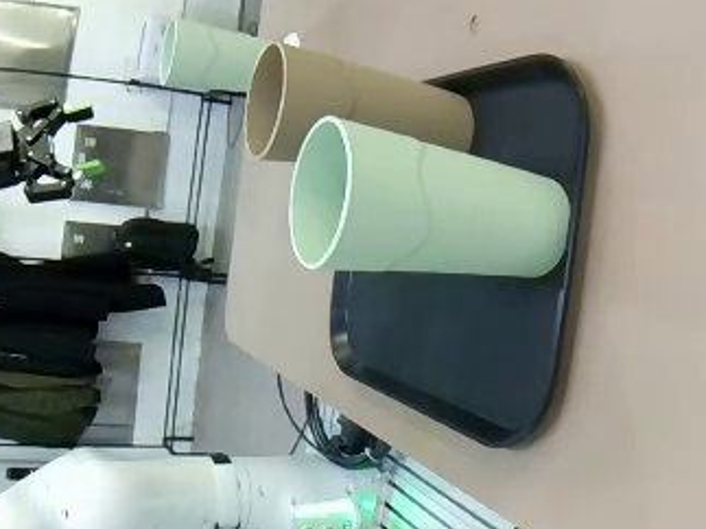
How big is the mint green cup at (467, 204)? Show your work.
Actual span ≈ 17.4 cm
Edges: (290, 189), (569, 214)
Span in the image = √((569 − 290)² + (214 − 189)²) = 280 px
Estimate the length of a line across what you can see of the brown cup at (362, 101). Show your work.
Actual span ≈ 16.6 cm
Edges: (248, 101), (466, 101)
Span in the image = 466 − 248 = 218 px
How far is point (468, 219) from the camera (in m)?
0.436
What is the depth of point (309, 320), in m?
0.865
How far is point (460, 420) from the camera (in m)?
0.564
